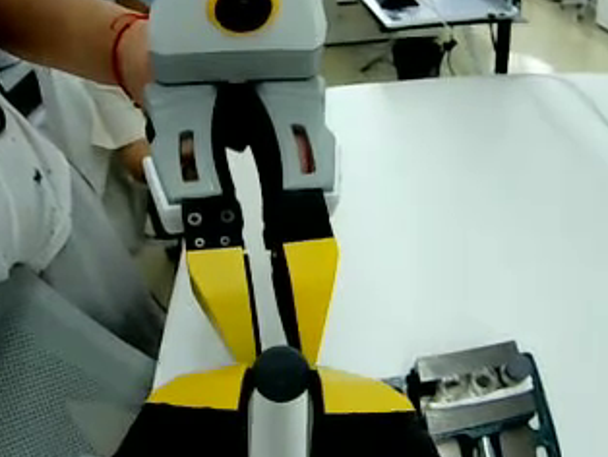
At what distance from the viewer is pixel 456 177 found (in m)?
0.47

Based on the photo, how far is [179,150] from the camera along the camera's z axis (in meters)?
0.16

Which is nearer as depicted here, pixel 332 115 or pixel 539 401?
pixel 539 401

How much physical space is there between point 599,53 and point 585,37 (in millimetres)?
312

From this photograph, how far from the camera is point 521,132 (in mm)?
521

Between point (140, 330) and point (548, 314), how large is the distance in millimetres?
406

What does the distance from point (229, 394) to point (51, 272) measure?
264 millimetres

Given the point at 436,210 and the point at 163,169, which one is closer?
the point at 163,169

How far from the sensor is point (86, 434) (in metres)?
0.27

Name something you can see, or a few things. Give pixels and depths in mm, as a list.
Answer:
- held stopper (283, 372): 125 mm

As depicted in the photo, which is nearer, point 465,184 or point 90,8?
point 90,8

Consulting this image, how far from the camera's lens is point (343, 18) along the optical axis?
2828mm

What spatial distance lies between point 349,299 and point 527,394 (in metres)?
0.18

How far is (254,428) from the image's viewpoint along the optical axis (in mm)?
293

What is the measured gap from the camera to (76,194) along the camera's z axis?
1.092 feet

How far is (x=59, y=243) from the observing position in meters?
0.29

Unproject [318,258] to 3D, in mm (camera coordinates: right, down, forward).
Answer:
(5, 11, 151)

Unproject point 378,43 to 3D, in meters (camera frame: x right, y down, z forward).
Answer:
(0.554, -1.299, 2.688)
